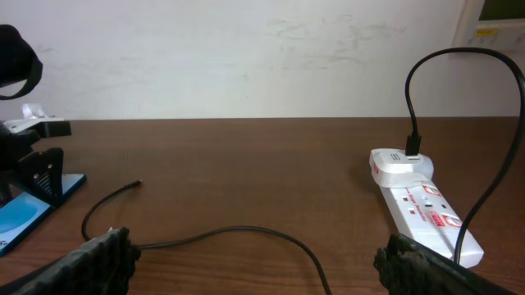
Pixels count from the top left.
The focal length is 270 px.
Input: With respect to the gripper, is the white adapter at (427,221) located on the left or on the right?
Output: Going by the photo, right.
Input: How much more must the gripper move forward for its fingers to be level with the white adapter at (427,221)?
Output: Around 160 millimeters forward.
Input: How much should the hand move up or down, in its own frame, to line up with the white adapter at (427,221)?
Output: It's 125 millimeters down in the gripper's frame.
